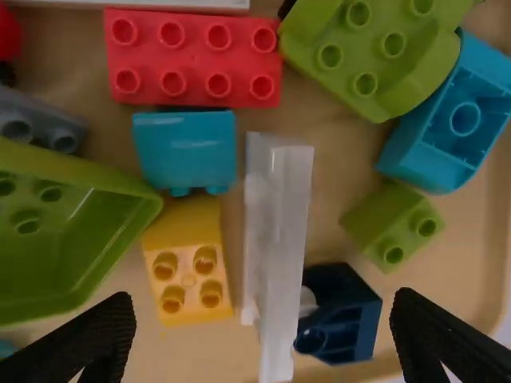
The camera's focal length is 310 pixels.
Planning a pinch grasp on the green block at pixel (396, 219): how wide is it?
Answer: 3.2 cm.
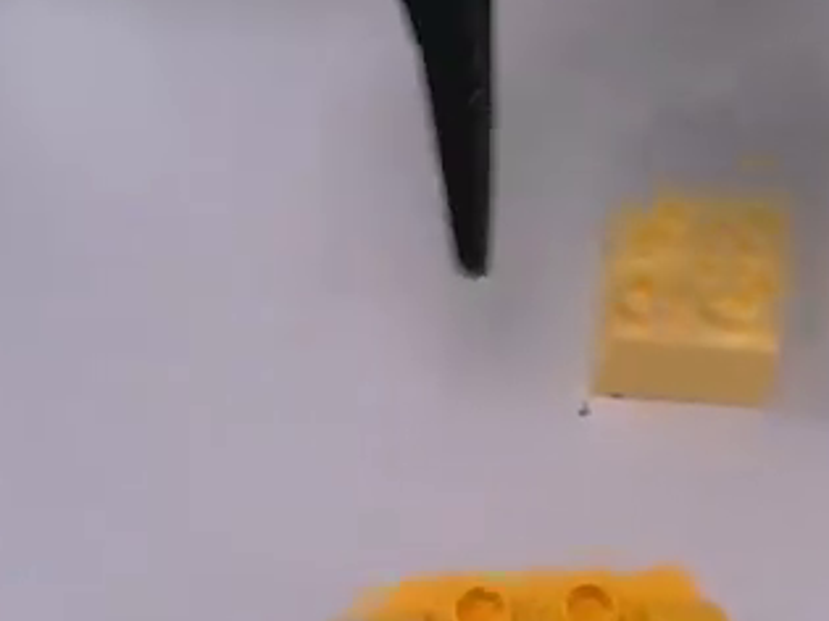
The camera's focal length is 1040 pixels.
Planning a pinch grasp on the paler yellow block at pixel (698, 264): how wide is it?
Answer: 3.2 cm.
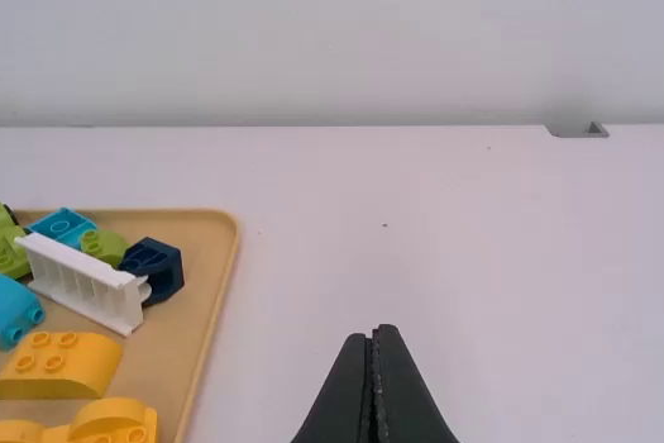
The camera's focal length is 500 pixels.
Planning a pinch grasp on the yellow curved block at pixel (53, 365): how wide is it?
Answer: 3.6 cm.
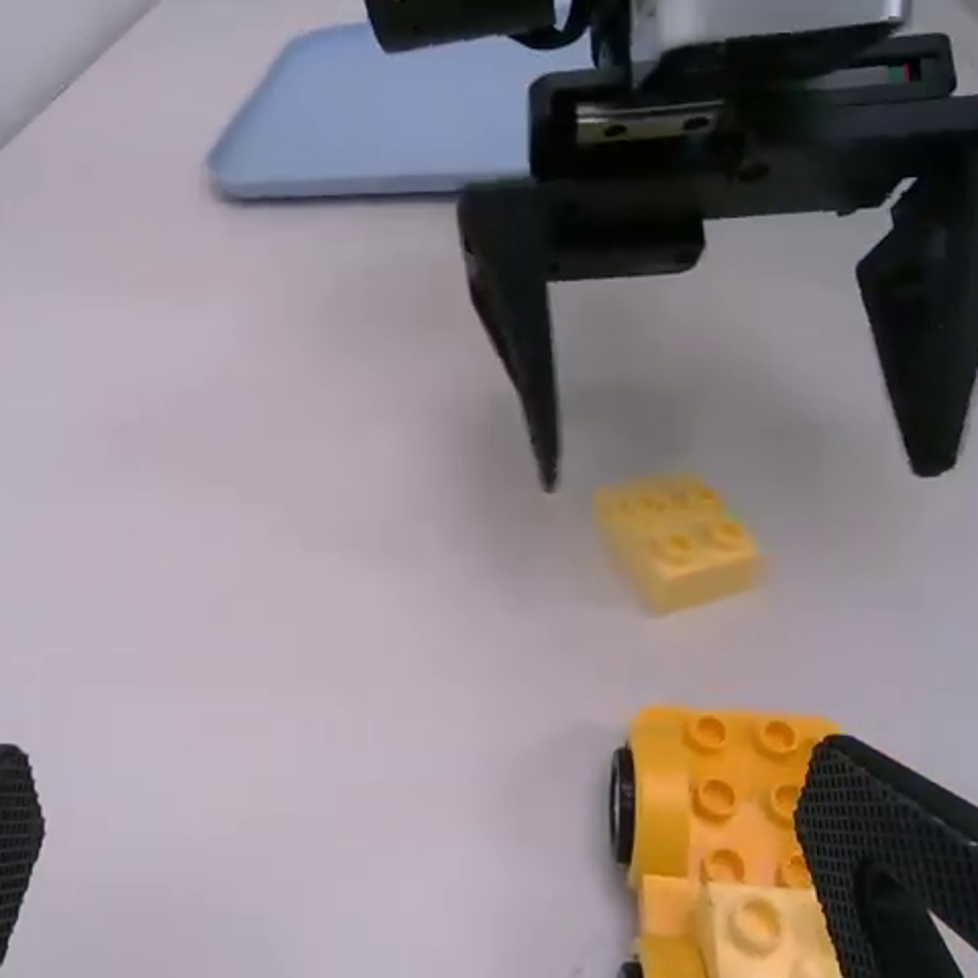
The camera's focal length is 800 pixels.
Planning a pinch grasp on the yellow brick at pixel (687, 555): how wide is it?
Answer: 3.8 cm.
